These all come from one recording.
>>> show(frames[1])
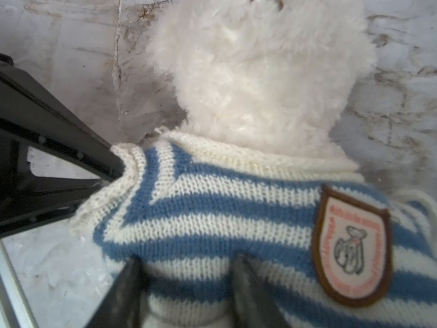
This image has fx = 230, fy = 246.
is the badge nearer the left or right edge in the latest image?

right

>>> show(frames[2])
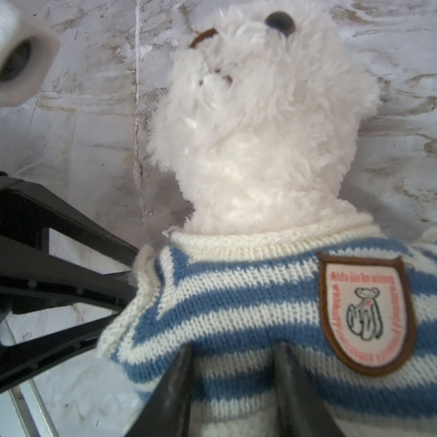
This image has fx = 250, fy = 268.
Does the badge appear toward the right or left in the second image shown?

right

